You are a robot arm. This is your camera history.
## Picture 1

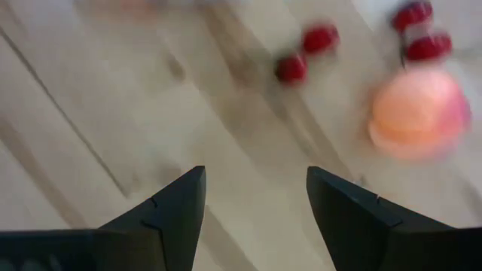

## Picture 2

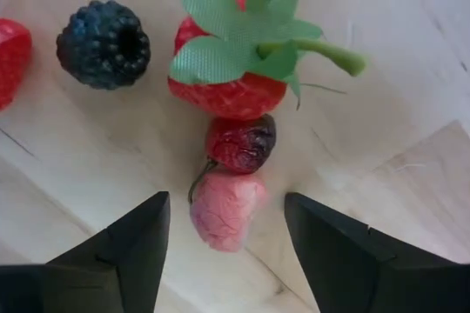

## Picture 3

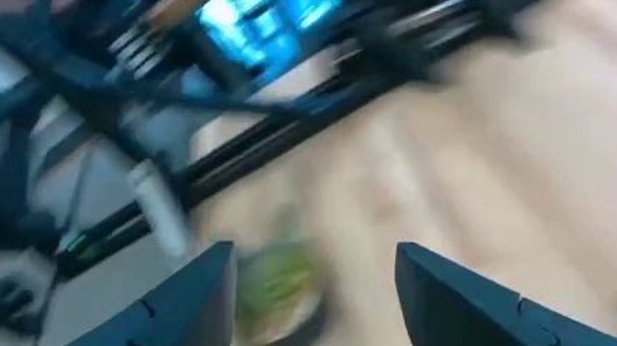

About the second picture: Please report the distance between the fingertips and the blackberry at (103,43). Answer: 7.1 centimetres.
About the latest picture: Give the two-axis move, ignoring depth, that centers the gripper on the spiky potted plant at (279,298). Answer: 1.6 centimetres left and 17.3 centimetres down should do it.
